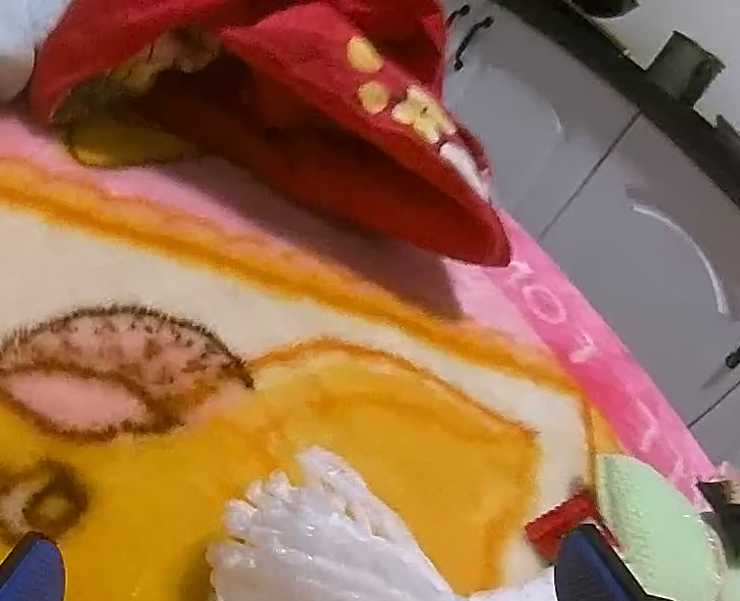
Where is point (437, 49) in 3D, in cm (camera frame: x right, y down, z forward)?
(3.8, -13.6, 30.5)

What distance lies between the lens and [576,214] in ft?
3.075

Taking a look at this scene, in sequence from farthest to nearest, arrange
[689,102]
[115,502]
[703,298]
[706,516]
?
[689,102]
[703,298]
[706,516]
[115,502]

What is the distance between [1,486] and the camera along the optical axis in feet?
0.389

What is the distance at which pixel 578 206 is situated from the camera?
93.2 cm

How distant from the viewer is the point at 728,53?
117.7 cm

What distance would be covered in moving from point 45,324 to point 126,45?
124 millimetres

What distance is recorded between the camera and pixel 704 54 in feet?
3.376

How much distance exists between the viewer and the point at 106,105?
0.265 metres

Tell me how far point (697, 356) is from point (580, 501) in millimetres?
699

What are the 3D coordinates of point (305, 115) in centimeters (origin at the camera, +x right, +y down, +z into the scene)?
(-2.8, -8.5, 26.5)

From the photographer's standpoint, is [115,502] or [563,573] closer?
[563,573]

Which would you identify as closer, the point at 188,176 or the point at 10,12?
the point at 10,12

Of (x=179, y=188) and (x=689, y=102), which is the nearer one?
(x=179, y=188)

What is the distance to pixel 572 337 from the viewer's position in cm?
36.6

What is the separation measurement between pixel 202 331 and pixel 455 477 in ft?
0.340

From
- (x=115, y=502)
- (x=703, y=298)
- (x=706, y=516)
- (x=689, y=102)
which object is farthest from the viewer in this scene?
(x=689, y=102)

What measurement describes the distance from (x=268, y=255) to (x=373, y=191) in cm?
5.9

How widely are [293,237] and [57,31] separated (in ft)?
0.457

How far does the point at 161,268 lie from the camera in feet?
0.678

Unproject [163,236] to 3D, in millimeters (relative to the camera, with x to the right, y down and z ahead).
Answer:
(-78, -26, 220)

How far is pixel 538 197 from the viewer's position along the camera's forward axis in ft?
3.240

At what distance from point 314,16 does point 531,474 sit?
206 mm
